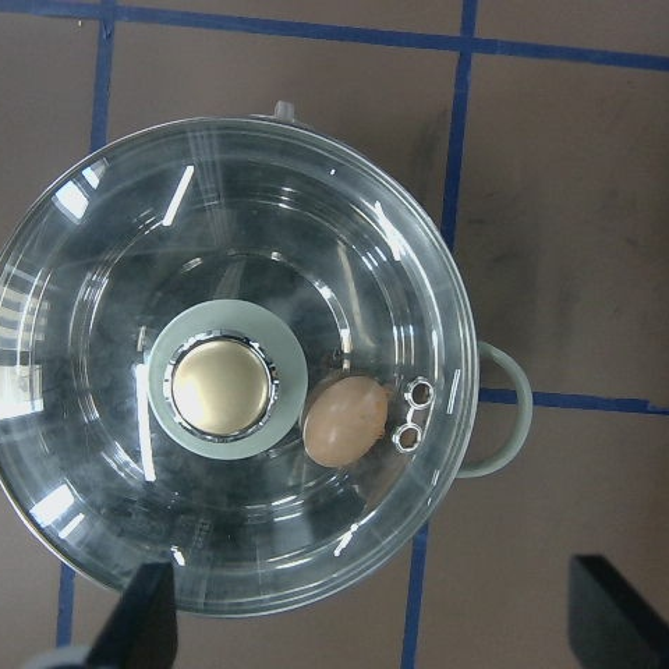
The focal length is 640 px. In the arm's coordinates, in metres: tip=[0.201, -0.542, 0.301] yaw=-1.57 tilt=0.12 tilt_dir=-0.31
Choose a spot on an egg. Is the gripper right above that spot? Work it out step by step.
Egg: at (344, 424)
Spot straight below the gripper: (328, 445)
Offset right in the image ≈ 0.010 m
Offset up in the image ≈ 0.012 m
Image right, in the arm's axes = (cos(yaw), sin(yaw)) = (cos(-1.57), sin(-1.57)) = (0.001, -1.000)
Image up, in the arm's axes = (-sin(yaw), cos(yaw)) = (1.000, 0.001)
Move = offset right · image right + offset up · image up = 0.010 · (0.001, -1.000) + 0.012 · (1.000, 0.001) = (0.012, -0.010) m
New position = tip + move = (0.201, -0.542) + (0.012, -0.010) = (0.213, -0.552) m
Distance to move = √(0.012² + (-0.010)²) = 0.016 m
Lined up (within 0.02 m)? 0.016 < 0.02, so yes
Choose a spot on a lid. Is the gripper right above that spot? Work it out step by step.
Lid: at (226, 372)
Spot straight below the gripper: (328, 445)
Offset right in the image ≈ -0.044 m
Offset up in the image ≈ 0.046 m
Image right, in the arm's axes = (cos(yaw), sin(yaw)) = (cos(-1.57), sin(-1.57)) = (0.001, -1.000)
Image up, in the arm's axes = (-sin(yaw), cos(yaw)) = (1.000, 0.001)
Move = offset right · image right + offset up · image up = -0.044 · (0.001, -1.000) + 0.046 · (1.000, 0.001) = (0.046, 0.044) m
New position = tip + move = (0.201, -0.542) + (0.046, 0.044) = (0.247, -0.498) m
Distance to move = √(0.046² + 0.044²) = 0.064 m
Lined up (within 0.02 m)? 0.064 ≥ 0.02, so no
